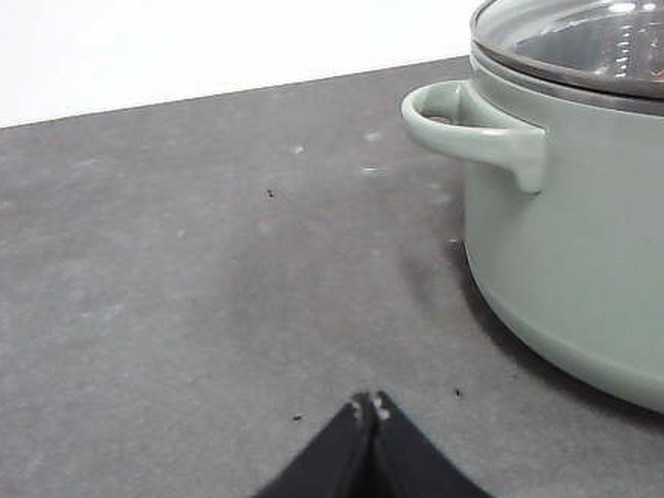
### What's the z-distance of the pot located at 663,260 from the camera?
The z-distance from the camera to the pot located at 663,260 is 0.222 meters.

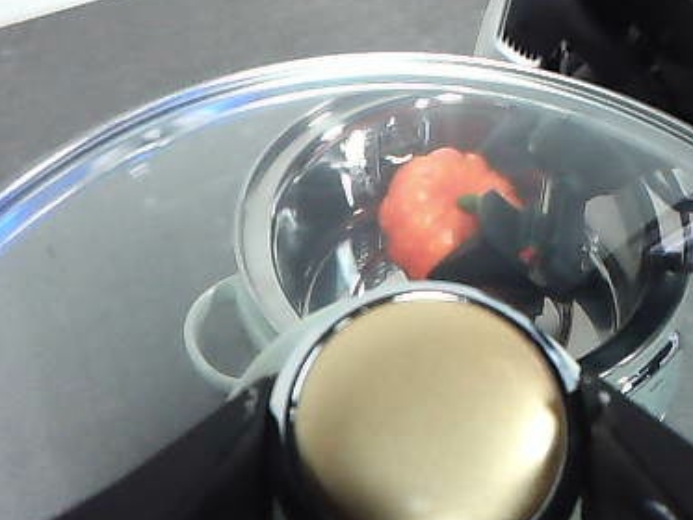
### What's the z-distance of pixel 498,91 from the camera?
The z-distance from the camera to pixel 498,91 is 0.199 meters.

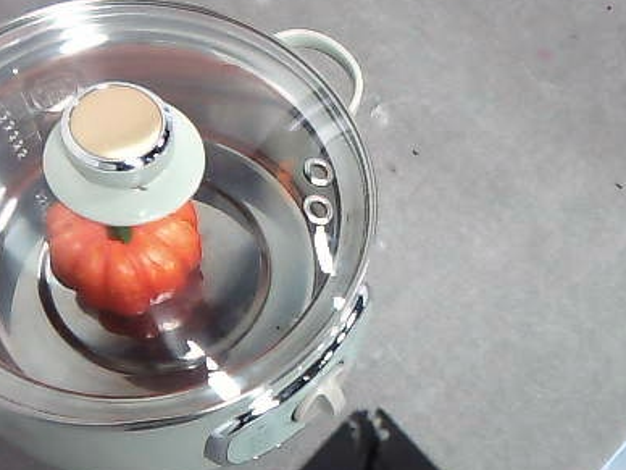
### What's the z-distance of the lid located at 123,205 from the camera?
The z-distance from the camera to the lid located at 123,205 is 0.343 meters.

